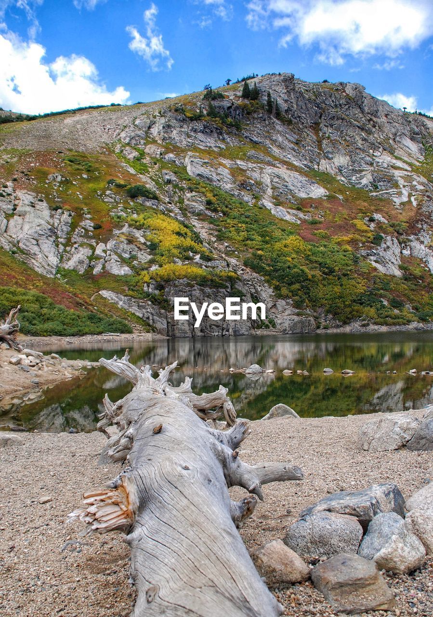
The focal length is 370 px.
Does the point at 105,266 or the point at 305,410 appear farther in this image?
the point at 105,266

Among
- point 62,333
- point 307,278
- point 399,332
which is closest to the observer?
point 62,333

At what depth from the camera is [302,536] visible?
379 cm

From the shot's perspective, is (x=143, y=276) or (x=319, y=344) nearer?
(x=319, y=344)

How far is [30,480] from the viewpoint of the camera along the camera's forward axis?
7.37 metres

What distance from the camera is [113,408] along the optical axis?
26.6 ft

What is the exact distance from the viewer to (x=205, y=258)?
6219cm

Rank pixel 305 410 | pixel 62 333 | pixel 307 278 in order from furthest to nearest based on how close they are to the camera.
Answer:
pixel 307 278 → pixel 62 333 → pixel 305 410

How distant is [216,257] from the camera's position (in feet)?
210

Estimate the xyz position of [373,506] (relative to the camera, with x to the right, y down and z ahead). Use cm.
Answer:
(168, 213, 395)

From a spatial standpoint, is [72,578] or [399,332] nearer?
[72,578]

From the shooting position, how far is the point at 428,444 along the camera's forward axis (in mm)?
7348

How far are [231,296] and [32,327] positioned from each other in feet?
97.8

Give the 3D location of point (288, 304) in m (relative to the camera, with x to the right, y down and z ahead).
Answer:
(12.21, -0.61, 62.69)

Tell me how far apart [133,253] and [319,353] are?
36.5 meters

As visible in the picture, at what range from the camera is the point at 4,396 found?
1730 centimetres

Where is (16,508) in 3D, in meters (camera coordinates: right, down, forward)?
(-3.20, 3.20, 5.89)

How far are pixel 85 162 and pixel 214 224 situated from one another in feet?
102

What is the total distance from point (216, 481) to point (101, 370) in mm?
22705

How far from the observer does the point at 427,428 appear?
7473 mm

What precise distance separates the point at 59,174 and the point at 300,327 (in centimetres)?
5345

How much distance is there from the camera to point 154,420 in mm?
5102

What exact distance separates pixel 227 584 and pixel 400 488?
161 inches
